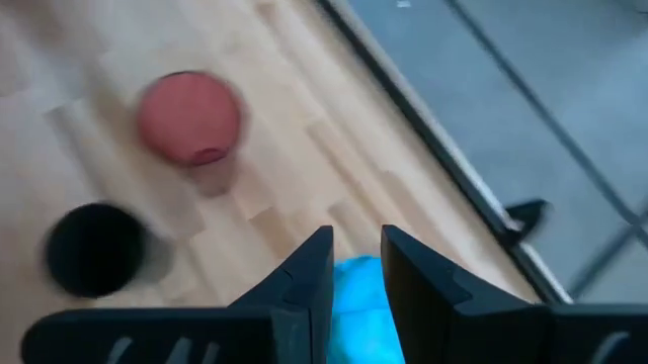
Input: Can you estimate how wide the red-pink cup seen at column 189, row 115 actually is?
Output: 8.5 cm.
